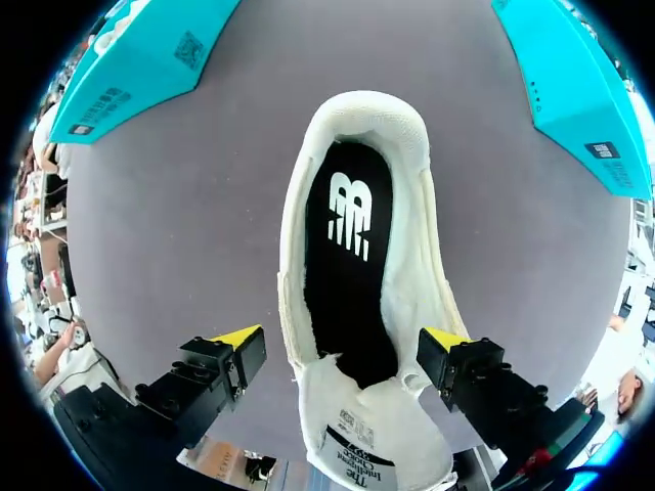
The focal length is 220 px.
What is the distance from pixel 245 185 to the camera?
0.582ft

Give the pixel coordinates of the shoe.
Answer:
[409,257]

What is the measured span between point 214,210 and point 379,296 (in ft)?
0.563

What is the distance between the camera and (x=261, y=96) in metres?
0.158

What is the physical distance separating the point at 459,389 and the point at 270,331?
19.1cm

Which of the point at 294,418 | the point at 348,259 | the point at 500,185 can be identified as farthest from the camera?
the point at 294,418

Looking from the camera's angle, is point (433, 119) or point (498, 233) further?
point (498, 233)

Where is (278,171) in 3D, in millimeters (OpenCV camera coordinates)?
(-56, -71, 175)

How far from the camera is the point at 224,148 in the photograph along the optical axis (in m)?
0.170

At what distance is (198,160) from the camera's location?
0.171 meters

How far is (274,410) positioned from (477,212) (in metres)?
0.358

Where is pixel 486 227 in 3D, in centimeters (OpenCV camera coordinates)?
(14.4, -2.4, 18.1)

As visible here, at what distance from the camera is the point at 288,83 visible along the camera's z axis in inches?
6.12

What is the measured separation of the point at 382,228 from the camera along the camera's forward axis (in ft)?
0.473

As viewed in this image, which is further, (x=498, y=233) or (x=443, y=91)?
(x=498, y=233)

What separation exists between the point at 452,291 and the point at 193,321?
0.980 ft

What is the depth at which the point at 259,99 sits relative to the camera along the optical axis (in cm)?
15.9

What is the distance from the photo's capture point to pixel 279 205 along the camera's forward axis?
18.1 cm

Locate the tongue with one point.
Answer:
(370,450)
